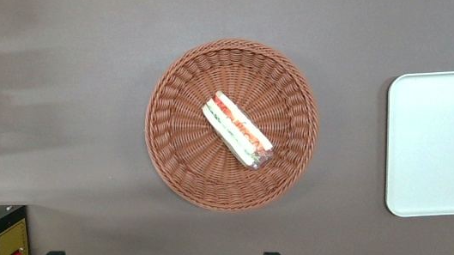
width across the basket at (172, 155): 29.2 cm.
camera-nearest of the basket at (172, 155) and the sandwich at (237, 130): The sandwich.
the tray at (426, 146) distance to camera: 61.2 cm.
